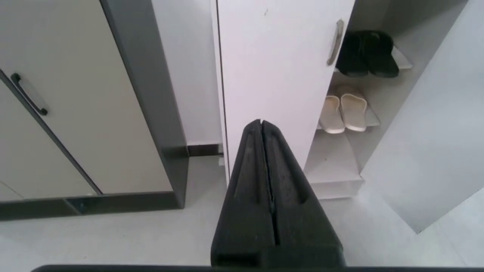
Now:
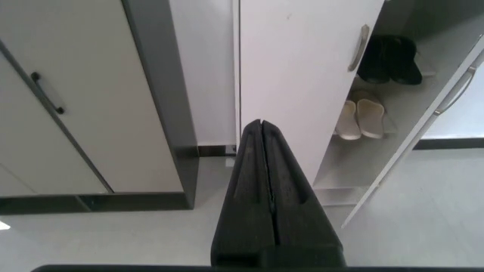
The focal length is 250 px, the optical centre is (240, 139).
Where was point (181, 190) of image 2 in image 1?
[171, 189]
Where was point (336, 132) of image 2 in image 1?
[320, 127]
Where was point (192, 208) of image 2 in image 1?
[183, 207]
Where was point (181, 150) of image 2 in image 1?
[170, 150]
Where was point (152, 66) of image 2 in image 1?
[134, 65]
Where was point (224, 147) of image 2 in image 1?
[215, 147]
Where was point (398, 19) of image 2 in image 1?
[376, 15]
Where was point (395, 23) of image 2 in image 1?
[374, 19]
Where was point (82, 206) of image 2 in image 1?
[71, 209]
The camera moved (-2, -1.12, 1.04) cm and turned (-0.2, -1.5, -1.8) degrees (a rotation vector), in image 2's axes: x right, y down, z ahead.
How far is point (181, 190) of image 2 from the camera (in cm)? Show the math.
Same point in image 1: (171, 189)
Lens distortion: small
With the camera's turn undone = (171, 189) rotated by (0.2, 1.5, 1.8) degrees = (177, 186)
Disparity in x = 177 - 181 = -4 px, too small to triangulate
Depth ~ 84.3 cm
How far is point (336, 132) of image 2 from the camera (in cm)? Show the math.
Same point in image 1: (320, 127)
Lens distortion: small
With the camera's turn undone = (320, 127) rotated by (0.2, 1.5, 1.8) degrees = (328, 129)
Disparity in x = 328 - 336 = -8 px, too small to triangulate
Depth ~ 75.6 cm
